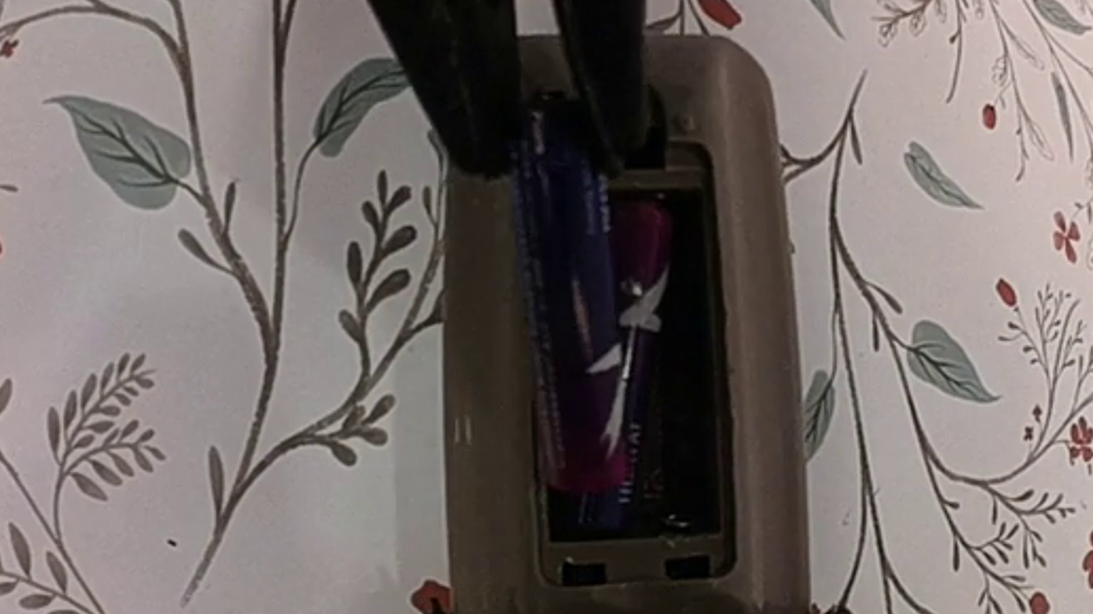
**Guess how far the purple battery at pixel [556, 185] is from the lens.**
2.8 inches

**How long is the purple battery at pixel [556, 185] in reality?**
1.6 inches

